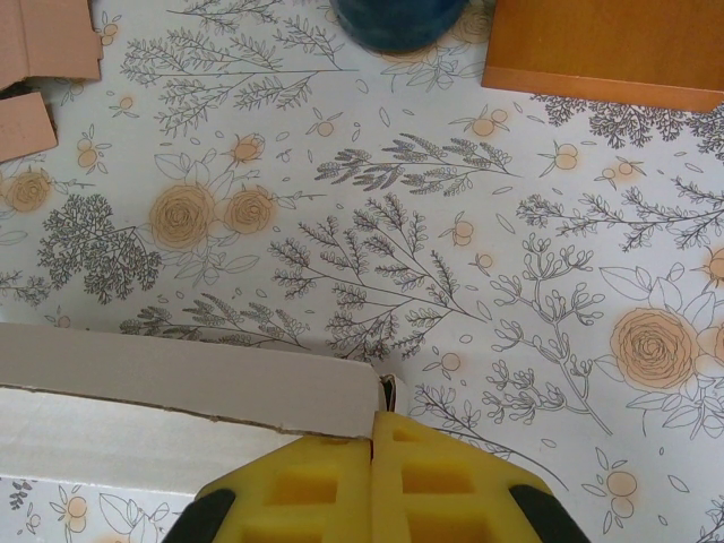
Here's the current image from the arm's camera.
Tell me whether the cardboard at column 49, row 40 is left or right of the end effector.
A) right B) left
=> B
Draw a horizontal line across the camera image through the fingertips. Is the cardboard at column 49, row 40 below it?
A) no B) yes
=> A
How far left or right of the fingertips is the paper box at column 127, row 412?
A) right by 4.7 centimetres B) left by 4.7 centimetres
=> B
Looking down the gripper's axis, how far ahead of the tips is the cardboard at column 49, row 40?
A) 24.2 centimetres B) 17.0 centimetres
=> A
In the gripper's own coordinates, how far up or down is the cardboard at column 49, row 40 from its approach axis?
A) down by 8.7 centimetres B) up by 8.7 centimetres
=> B
